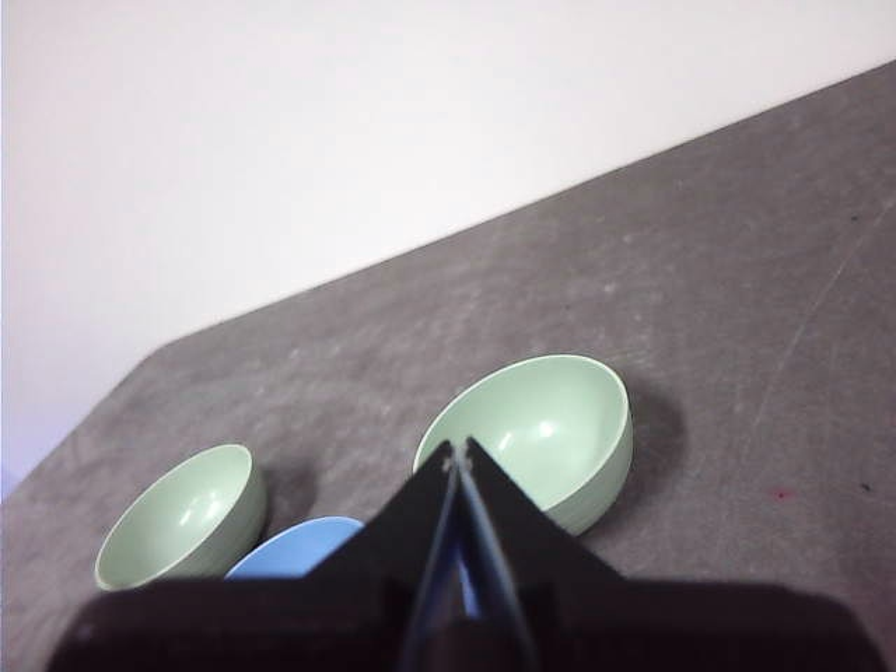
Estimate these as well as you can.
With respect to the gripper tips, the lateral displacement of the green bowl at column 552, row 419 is 2.5 inches to the right.
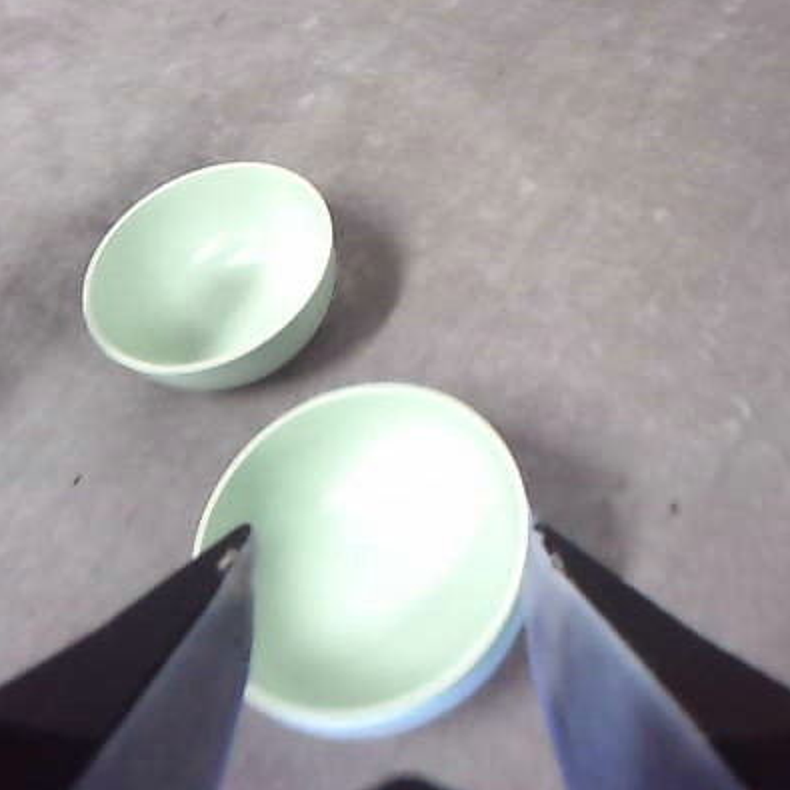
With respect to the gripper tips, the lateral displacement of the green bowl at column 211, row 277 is 4.1 inches to the left.
